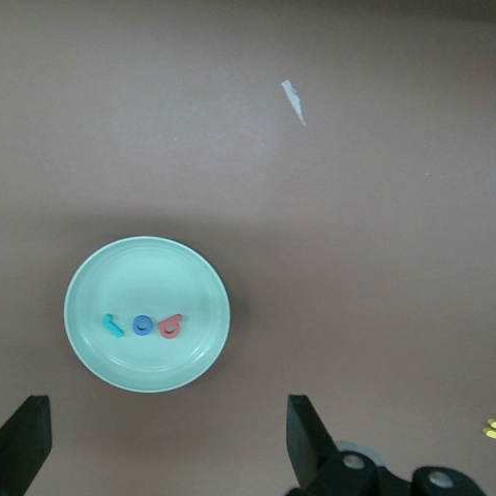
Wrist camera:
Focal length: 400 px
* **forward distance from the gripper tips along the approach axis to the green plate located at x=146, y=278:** 33.5cm
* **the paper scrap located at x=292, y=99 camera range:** 46.1cm
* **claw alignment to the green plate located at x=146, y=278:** left 5.1cm, up 0.1cm
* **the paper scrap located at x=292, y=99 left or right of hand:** right
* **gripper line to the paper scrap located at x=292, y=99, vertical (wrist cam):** up 21.2cm
